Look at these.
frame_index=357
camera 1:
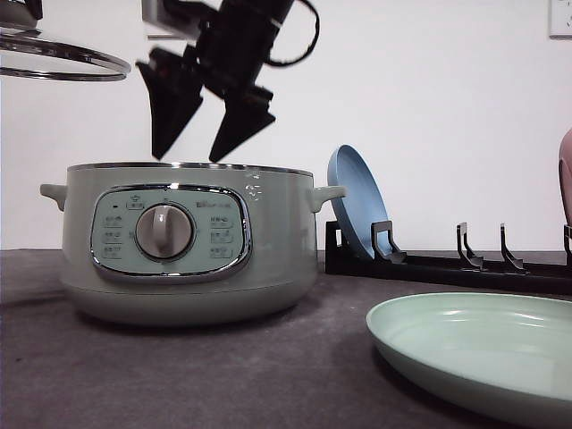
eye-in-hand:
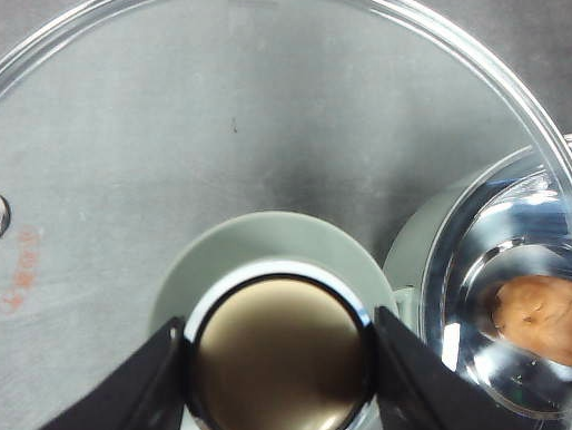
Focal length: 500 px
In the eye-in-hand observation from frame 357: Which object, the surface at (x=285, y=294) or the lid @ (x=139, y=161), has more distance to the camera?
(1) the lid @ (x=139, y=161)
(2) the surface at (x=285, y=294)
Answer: 1
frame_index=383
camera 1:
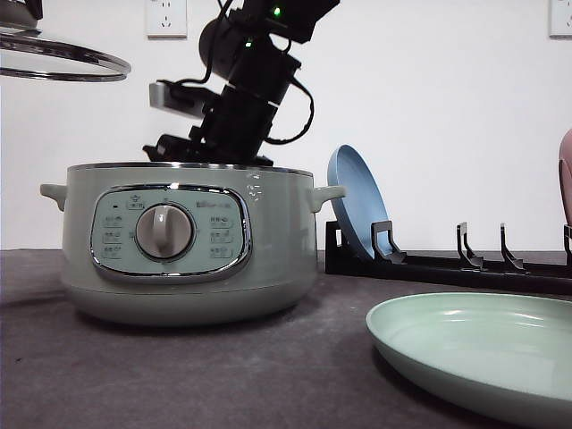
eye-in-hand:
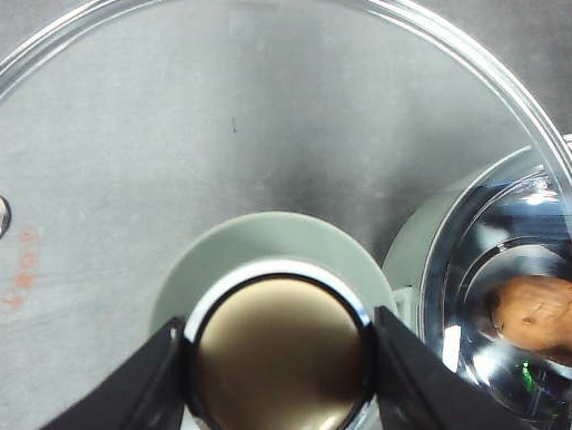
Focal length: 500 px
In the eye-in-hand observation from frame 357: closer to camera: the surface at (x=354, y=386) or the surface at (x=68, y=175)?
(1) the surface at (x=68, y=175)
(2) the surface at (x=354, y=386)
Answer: 2
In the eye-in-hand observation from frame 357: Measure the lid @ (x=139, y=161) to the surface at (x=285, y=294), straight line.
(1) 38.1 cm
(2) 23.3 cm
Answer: 1
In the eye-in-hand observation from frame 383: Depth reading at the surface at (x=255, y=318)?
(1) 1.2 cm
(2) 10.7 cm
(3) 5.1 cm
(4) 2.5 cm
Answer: 2
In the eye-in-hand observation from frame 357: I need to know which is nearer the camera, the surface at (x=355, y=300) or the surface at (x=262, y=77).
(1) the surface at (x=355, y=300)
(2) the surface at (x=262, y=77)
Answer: 1
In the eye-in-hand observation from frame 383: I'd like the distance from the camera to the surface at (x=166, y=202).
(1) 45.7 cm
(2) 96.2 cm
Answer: 1
